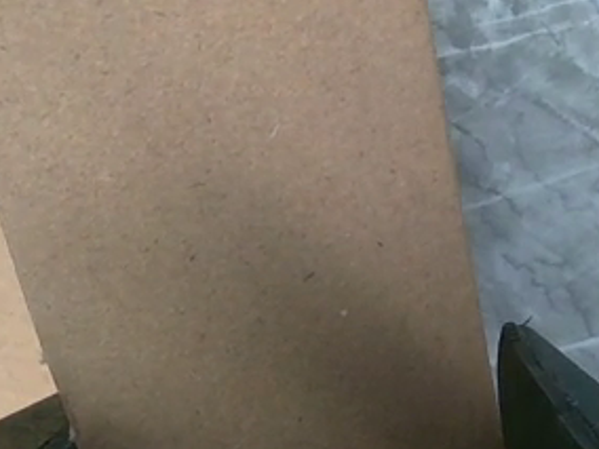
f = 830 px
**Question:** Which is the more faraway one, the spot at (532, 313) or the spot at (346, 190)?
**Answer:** The spot at (532, 313)

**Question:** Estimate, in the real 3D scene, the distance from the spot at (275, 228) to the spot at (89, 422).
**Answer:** Approx. 0.030m

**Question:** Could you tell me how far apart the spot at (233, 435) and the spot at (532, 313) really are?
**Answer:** Approx. 0.117m

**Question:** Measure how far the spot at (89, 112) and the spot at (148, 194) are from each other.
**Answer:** Approx. 0.010m

